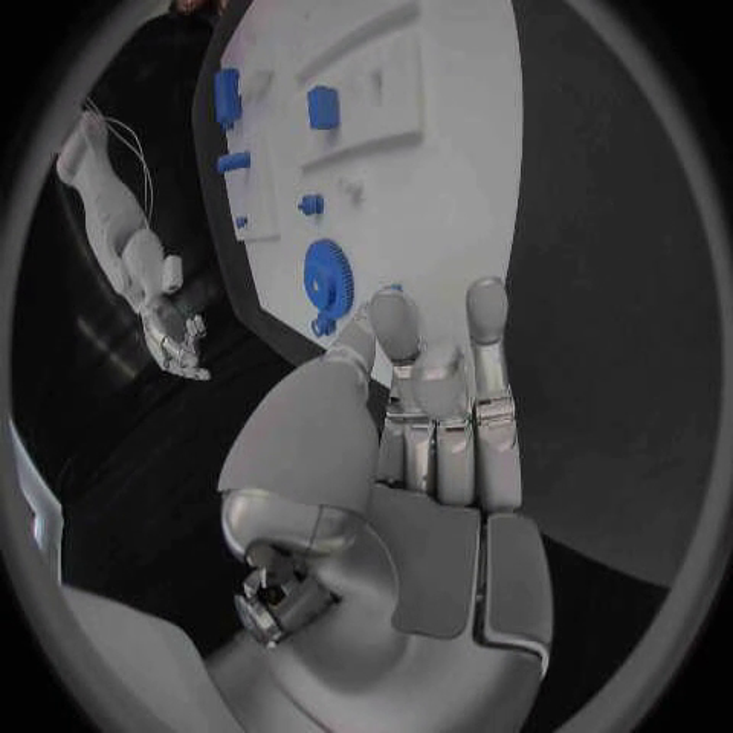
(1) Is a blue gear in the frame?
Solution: Yes
